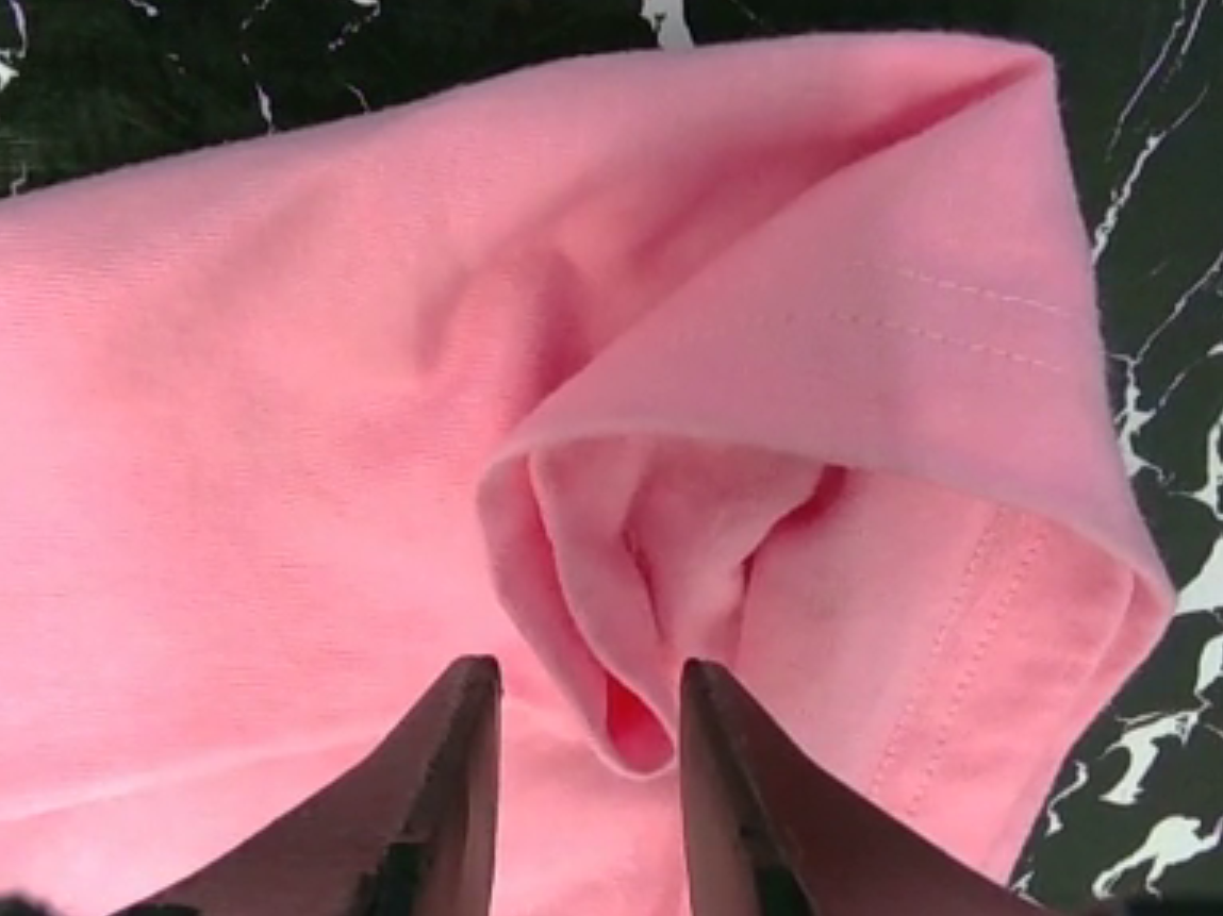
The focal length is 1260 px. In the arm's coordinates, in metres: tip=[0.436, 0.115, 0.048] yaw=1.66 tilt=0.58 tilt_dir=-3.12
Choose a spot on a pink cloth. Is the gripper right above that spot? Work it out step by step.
Pink cloth: pixel (23, 537)
Spot straight below the gripper: (583, 654)
Gap right in the picture ≈ -0.075 m
Gap up in the picture ≈ 0.013 m
Picture right, in the arm's axes = (cos(yaw), sin(yaw)) = (cos(1.66), sin(1.66)) = (-0.089, 0.996)
Picture up, in the arm's axes = (-sin(yaw), cos(yaw)) = (-0.996, -0.089)
Move = gap right · picture right + gap up · picture up = -0.075 · (-0.089, 0.996) + 0.013 · (-0.996, -0.089) = (-0.006, -0.076) m
Target = tip + move = (0.436, 0.115) + (-0.006, -0.076) = (0.430, 0.039) m
Length of the move = √((-0.006)² + (-0.076)²) = 0.076 m
Lined up (within 0.02 m)? 0.076 ≥ 0.02, so no
